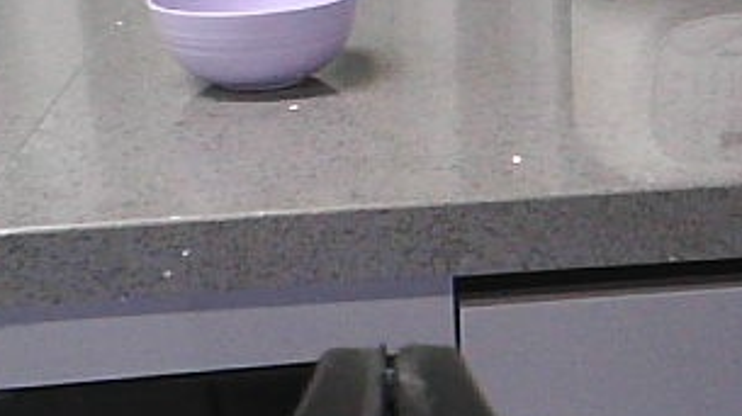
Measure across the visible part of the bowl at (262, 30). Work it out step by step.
True span: about 11.5 cm
Opposite edges: (156, 30), (349, 30)
Apparent span = 349 - 156 = 193 px
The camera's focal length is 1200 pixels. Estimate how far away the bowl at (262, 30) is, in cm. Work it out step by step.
Depth = focal length * true span / apparent span = 1200 * 11.5 / 193 = 71.5 cm
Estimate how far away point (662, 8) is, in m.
0.914
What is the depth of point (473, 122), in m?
0.664
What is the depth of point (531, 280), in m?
0.588
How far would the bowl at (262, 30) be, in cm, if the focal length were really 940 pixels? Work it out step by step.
Depth = focal length * true span / apparent span = 940 * 11.5 / 193 = 56.0 cm
